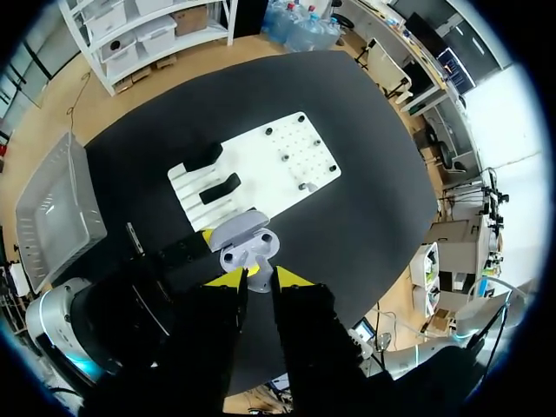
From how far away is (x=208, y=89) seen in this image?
1.058ft

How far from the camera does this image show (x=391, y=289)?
113.7 centimetres

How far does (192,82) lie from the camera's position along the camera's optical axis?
0.318 metres

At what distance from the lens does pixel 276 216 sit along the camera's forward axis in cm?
31.8

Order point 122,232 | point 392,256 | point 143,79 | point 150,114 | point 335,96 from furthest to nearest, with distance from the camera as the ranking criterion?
point 143,79
point 335,96
point 392,256
point 150,114
point 122,232

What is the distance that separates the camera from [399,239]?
377 mm

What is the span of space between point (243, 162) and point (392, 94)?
1428 millimetres

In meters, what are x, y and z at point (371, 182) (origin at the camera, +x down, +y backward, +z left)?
(-0.048, -0.375, -0.242)

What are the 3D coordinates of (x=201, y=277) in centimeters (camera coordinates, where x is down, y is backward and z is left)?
(12.6, -27.7, 11.0)

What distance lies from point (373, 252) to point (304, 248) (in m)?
0.176

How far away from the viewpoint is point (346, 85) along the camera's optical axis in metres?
0.407

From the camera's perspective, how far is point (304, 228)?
0.326 m

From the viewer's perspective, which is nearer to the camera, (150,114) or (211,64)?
(150,114)

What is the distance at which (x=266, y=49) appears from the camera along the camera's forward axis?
4.123 ft

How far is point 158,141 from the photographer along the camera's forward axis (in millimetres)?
290

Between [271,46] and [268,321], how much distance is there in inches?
77.56

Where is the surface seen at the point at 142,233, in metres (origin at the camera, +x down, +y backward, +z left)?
(0.053, -0.265, 0.216)

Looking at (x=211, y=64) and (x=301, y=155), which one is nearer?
(x=301, y=155)

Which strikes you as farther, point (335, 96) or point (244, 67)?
point (335, 96)

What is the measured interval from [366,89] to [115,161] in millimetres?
686

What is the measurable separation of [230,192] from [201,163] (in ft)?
0.215

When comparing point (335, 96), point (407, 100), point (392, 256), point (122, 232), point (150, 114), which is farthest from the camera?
point (407, 100)

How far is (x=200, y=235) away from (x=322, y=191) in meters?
0.265
